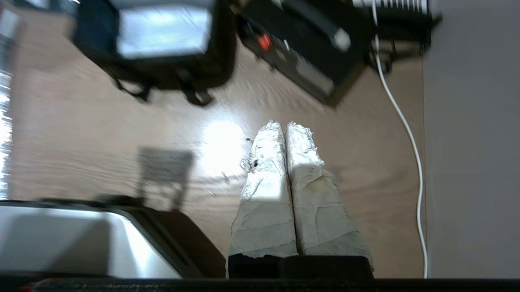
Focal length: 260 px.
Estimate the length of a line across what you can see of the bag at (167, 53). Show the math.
Actual span ≈ 34.2 cm
Edges: (83, 53), (235, 53)
Span in the image = 235 - 83 = 152 px
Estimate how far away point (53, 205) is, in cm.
41.6
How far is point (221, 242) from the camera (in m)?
0.631
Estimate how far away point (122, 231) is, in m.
0.411
